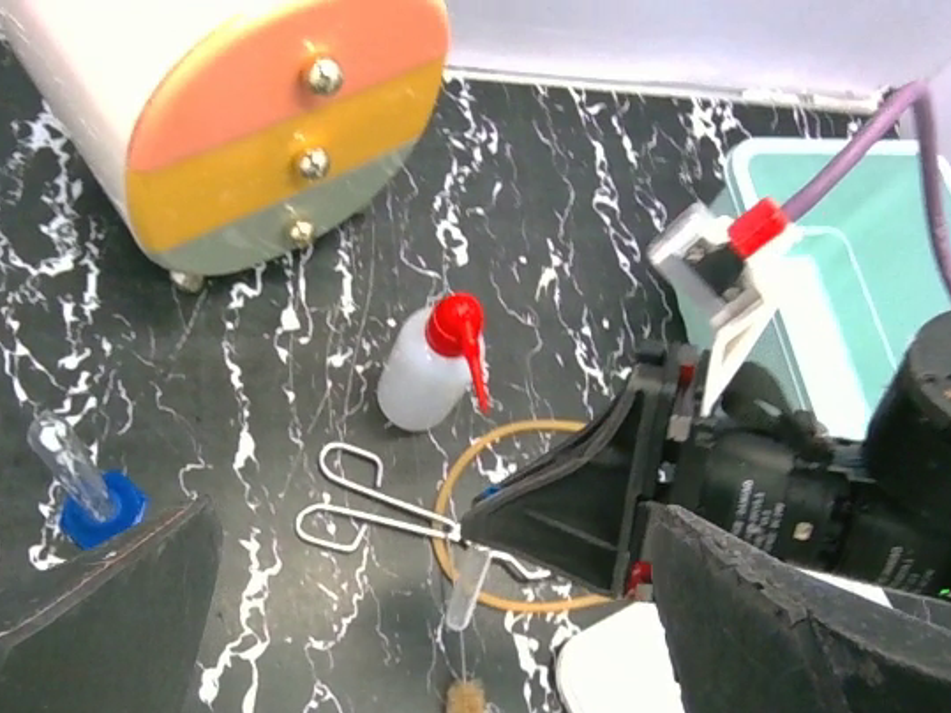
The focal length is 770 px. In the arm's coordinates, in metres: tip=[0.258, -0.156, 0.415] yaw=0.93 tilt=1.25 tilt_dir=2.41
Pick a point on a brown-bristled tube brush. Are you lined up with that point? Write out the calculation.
Brown-bristled tube brush: pixel (463, 697)
Going straight down, the gripper lands at: (281, 664)
Offset right in the image: about 0.119 m
Offset up in the image: about -0.021 m
Image right, in the arm's axes = (cos(yaw), sin(yaw)) = (cos(0.93), sin(0.93)) = (0.598, 0.802)
Image up, in the arm's axes = (-sin(yaw), cos(yaw)) = (-0.802, 0.598)
Move = offset right * image right + offset up * image up = 0.119 * (0.598, 0.802) + (-0.021) * (-0.802, 0.598) = (0.088, 0.083) m
Target = tip + move = (0.258, -0.156) + (0.088, 0.083) = (0.346, -0.073) m
Distance to move = sqrt(0.088^2 + 0.083^2) = 0.121 m
Lined up (within 0.02 m)? 0.121 >= 0.02, so no
